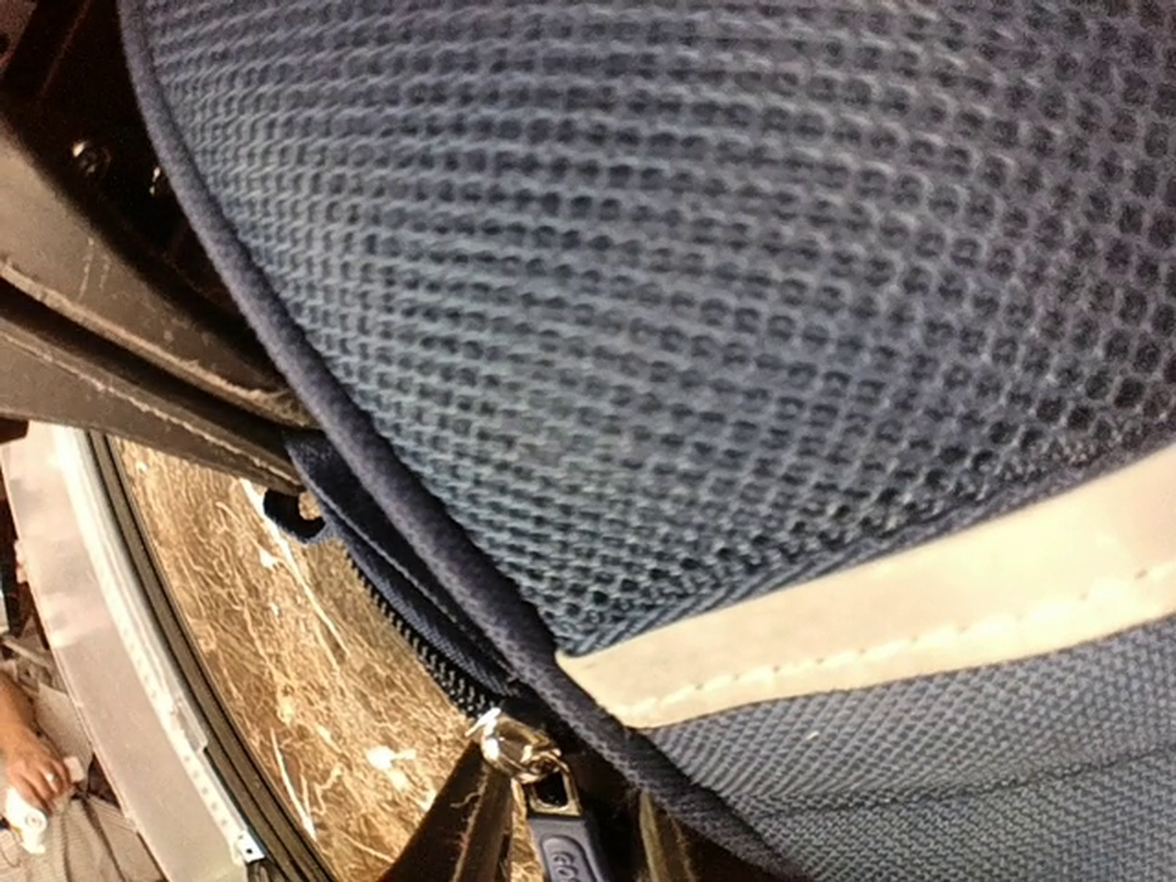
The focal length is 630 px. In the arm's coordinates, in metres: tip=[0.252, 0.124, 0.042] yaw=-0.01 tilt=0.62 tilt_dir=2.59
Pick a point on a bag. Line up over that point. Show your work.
Bag: pixel (721, 339)
Going straight down, the gripper lands at: (573, 761)
Error right in the picture ≈ 0.033 m
Error up in the picture ≈ 0.065 m
Picture right, in the arm's axes = (cos(yaw), sin(yaw)) = (cos(-0.01), sin(-0.01)) = (1.000, -0.010)
Picture up, in the arm's axes = (-sin(yaw), cos(yaw)) = (0.010, 1.000)
Move = error right × picture right + error up × picture up = 0.033 × (1.000, -0.010) + 0.065 × (0.010, 1.000) = (0.034, 0.065) m
Target = tip + move = (0.252, 0.124) + (0.034, 0.065) = (0.286, 0.189) m
Length of the move = √(0.034² + 0.065²) = 0.073 m
Already lined up (within 0.02 m)? 0.073 ≥ 0.02, so no
